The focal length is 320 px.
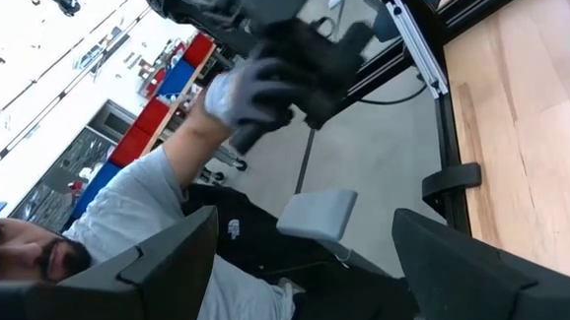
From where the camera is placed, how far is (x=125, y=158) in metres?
2.697

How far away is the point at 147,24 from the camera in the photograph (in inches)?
183.74

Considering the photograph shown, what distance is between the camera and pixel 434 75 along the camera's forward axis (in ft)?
1.431

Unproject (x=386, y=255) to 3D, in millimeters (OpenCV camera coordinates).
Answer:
(455, 432, 1449)

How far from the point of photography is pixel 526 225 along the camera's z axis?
0.265m

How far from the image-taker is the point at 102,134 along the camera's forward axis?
171.68 inches

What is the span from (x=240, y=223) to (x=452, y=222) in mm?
632

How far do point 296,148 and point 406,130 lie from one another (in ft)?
3.841

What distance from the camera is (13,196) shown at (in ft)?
11.843

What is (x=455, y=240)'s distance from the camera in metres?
0.080

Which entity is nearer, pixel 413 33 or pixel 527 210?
pixel 527 210

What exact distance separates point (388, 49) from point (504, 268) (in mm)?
577

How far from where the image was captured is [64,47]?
4.065m

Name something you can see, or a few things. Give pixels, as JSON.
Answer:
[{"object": "grey glove", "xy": [247, 91]}]

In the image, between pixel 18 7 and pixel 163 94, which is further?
pixel 18 7

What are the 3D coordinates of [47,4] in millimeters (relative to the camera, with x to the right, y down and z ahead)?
(-2881, -1891, 3812)

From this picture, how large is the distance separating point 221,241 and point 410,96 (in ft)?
5.107

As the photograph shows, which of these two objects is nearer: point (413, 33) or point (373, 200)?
point (413, 33)
